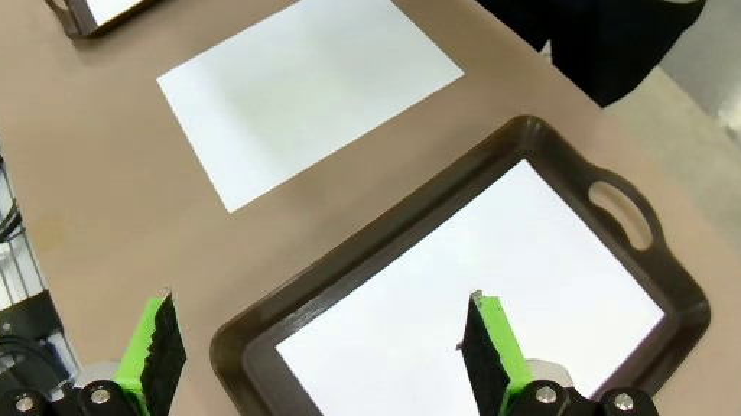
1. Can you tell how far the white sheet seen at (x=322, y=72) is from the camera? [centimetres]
58.1 cm
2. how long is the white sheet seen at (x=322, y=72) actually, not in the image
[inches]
11.4 in
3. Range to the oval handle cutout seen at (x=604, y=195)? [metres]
0.457 m
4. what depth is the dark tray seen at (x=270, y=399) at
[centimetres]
41.2 cm
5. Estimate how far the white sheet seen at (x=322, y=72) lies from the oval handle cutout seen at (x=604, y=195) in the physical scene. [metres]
0.329 m
